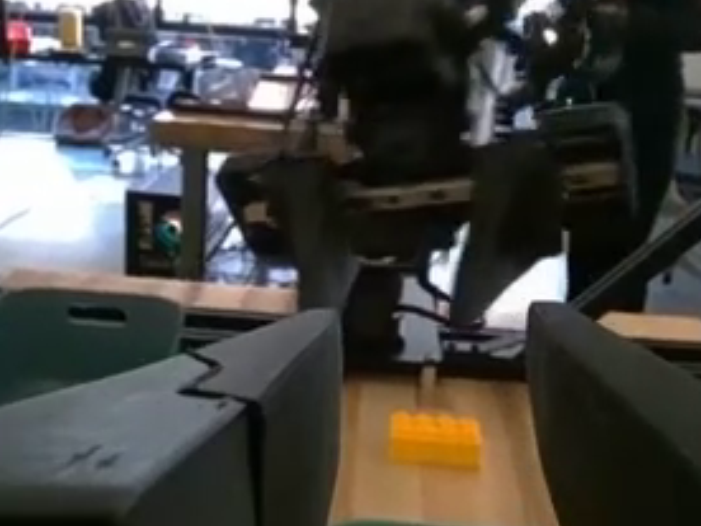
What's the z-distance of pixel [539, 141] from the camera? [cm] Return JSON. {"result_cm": 33}
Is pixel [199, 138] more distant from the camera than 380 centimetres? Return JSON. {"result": false}
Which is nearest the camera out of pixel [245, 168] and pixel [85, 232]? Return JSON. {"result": "pixel [245, 168]"}
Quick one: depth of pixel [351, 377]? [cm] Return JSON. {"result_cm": 70}
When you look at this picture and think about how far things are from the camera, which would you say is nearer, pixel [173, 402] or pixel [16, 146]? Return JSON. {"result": "pixel [173, 402]"}
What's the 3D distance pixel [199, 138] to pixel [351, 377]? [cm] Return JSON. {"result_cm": 126}
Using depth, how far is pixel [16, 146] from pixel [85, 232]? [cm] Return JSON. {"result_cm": 109}
